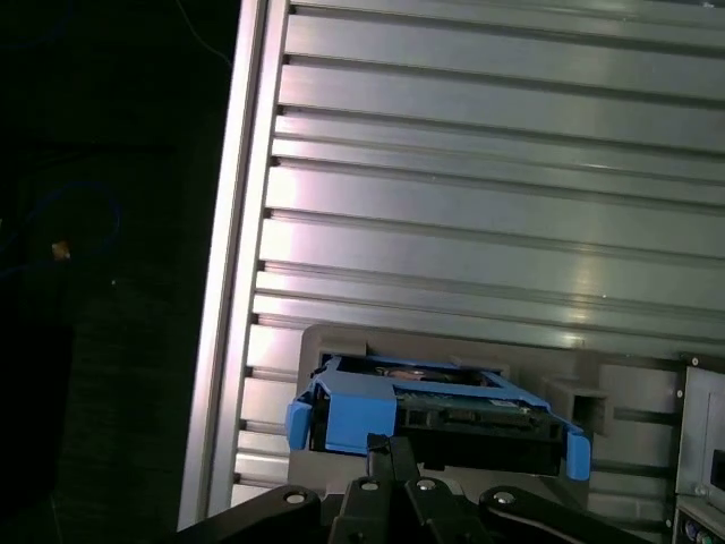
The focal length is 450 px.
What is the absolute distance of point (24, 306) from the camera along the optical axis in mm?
1123

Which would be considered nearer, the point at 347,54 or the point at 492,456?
the point at 492,456

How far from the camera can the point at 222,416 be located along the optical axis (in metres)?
0.331

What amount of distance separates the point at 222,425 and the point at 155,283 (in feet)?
2.924

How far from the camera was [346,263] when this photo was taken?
335 mm

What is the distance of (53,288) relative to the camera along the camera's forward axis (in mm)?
1125

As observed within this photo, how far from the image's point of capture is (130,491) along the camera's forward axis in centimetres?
109.4

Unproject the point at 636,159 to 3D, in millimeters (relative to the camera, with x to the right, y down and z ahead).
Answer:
(206, -89, 335)

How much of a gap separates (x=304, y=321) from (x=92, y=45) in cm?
122.6

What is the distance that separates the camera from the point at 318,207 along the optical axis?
13.25 inches

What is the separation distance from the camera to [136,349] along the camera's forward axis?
1109mm

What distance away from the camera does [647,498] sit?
326 millimetres

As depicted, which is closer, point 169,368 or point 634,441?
point 634,441

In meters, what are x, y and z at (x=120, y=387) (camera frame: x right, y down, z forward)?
(-0.603, 0.273, 1.106)

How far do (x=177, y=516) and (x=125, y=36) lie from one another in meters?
1.222

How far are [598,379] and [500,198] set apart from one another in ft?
0.498

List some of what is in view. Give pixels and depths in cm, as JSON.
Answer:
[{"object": "disk", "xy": [436, 409], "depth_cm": 17.9}]

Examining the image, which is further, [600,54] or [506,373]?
[600,54]
